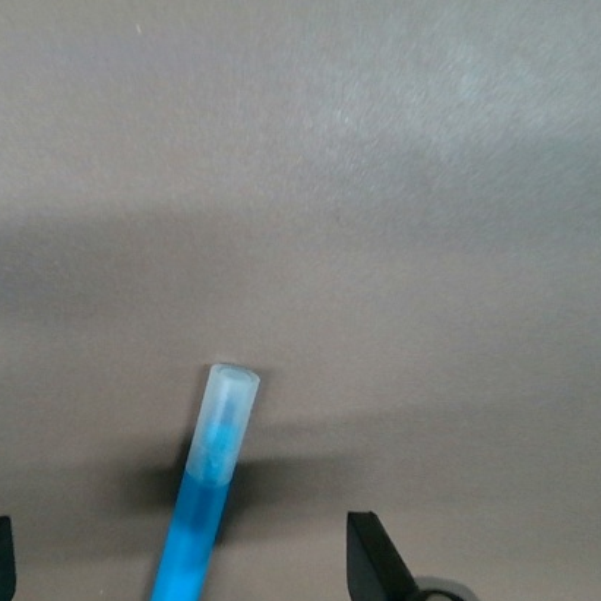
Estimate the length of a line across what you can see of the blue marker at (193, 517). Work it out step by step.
Physical span: about 1.5 cm
Edge pixels: (174, 513), (218, 524)
Span in pixels = sqrt((218 - 174)^2 + (524 - 513)^2) = 45 px
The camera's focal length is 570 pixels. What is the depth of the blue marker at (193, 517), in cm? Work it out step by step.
Depth = focal length * physical span / span in pixels = 570 * 1.5 / 45 = 19.0 cm
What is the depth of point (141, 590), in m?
0.197
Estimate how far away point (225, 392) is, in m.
0.175
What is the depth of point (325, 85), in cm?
16.1
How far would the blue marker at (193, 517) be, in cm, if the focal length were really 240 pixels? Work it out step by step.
Depth = focal length * physical span / span in pixels = 240 * 1.5 / 45 = 8.0 cm
